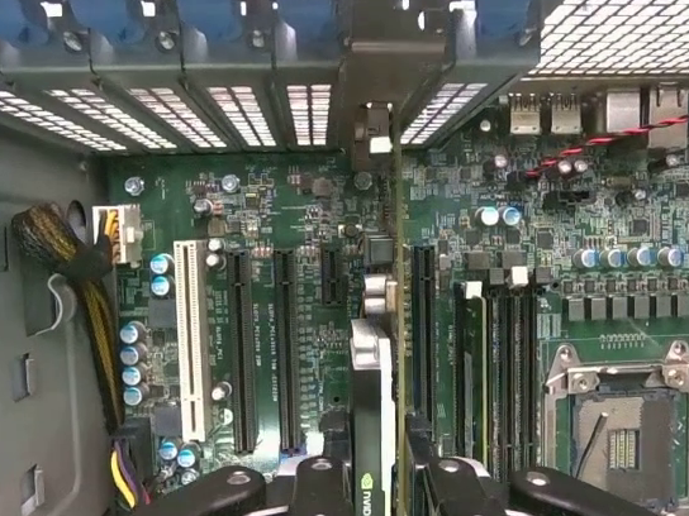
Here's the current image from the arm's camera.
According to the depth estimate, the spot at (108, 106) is 0.142m from the camera.
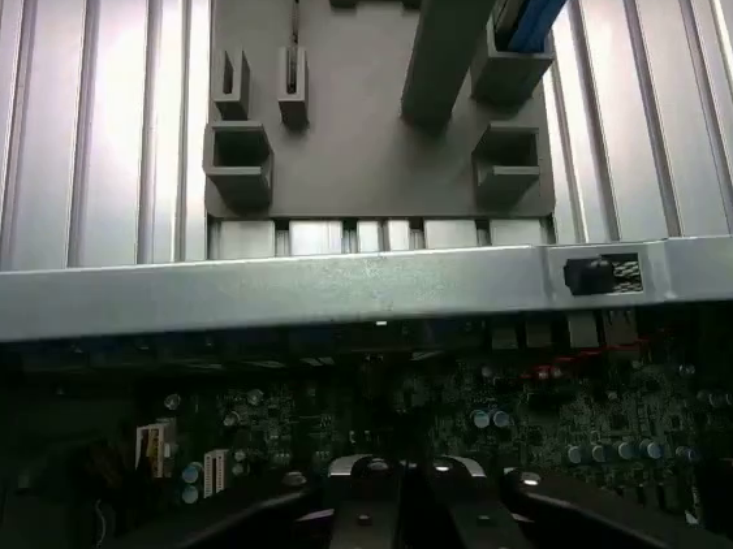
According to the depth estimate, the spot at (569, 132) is 0.324m from the camera.
